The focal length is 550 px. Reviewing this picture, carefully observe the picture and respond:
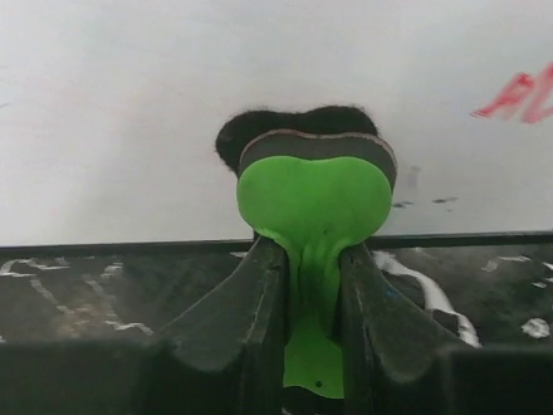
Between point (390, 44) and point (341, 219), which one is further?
point (390, 44)

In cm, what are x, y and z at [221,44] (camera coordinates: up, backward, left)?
(4.9, -16.4, 1.6)

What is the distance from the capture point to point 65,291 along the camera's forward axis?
7.17 inches

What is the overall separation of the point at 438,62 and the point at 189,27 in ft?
0.248

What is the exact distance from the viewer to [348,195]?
0.124 m

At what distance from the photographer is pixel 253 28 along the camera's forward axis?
0.531 ft

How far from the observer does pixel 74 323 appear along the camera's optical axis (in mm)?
183

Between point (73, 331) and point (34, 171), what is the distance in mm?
53

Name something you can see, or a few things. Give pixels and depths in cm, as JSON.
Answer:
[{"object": "green eraser", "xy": [314, 188], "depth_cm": 12.5}]

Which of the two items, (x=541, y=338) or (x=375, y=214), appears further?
(x=541, y=338)

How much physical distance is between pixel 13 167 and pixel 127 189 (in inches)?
1.48

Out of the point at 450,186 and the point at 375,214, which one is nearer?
the point at 375,214

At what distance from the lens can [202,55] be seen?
16.6cm

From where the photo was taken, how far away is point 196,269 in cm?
17.6

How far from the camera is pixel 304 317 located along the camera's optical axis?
133mm

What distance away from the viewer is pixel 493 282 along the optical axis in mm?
165

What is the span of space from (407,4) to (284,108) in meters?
0.048

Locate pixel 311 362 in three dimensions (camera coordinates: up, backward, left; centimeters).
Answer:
(-3.9, -13.7, -0.9)
